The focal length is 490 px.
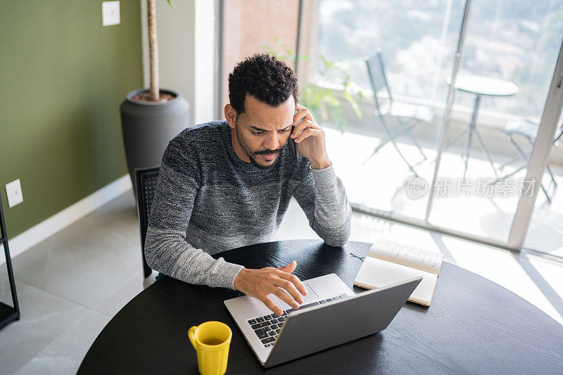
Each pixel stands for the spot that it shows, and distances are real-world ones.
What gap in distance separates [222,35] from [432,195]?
1793 millimetres

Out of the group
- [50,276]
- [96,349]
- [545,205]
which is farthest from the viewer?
[545,205]

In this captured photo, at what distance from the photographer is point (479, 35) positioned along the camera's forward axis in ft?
9.02

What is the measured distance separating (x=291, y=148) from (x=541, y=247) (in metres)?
2.19

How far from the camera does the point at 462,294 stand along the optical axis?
1.37m

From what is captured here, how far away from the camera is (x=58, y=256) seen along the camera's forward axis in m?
2.69

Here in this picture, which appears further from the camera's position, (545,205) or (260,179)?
(545,205)

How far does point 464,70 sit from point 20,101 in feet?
7.93

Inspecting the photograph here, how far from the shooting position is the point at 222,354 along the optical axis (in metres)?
0.98

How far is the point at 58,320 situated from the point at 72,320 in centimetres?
6

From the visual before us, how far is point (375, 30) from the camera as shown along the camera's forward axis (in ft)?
9.80

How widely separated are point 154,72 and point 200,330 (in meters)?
2.19

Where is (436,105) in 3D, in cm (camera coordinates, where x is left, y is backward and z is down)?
(-94, -301, -50)

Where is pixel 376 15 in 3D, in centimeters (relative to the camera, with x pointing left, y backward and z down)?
(-57, -295, -103)

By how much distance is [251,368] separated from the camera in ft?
3.43

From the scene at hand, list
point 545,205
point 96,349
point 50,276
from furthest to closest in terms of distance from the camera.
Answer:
1. point 545,205
2. point 50,276
3. point 96,349

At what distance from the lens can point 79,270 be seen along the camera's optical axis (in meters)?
2.59

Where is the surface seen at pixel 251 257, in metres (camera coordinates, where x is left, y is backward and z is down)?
(0.09, -1.45, 0.20)

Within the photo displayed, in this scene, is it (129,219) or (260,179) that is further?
(129,219)

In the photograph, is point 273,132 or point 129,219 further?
point 129,219

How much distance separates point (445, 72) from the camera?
290 centimetres

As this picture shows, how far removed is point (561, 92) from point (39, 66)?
9.03 ft

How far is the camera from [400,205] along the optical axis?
3.38 metres
